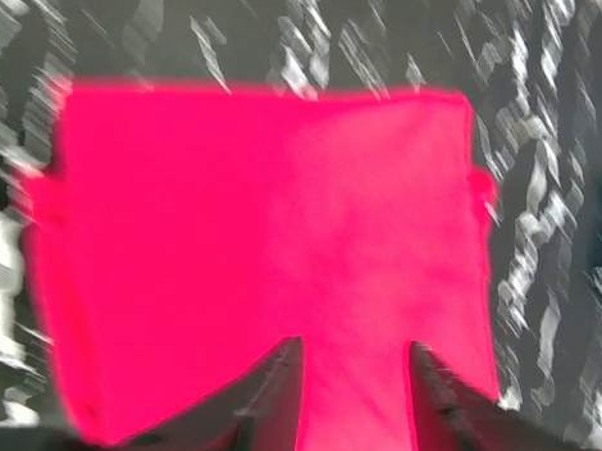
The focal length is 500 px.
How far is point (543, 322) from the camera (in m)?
0.39
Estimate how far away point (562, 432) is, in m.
0.40
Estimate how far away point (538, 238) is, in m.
0.38
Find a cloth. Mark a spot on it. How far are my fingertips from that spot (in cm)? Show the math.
Where the fingertips would meet: at (355, 354), depth ≈ 14.9 cm
Cloth: at (213, 226), depth ≈ 22.7 cm
Forward = object depth − fingertip depth = 22.7 − 14.9 = 7.8 cm
Right of the fingertips ≈ -6.6 cm
Down from the fingertips ≈ -4.8 cm
Straight-line distance = √(forward² + right² + down²) = √(7.8² + (-6.6)² + (-4.8)²) = 11.3 cm
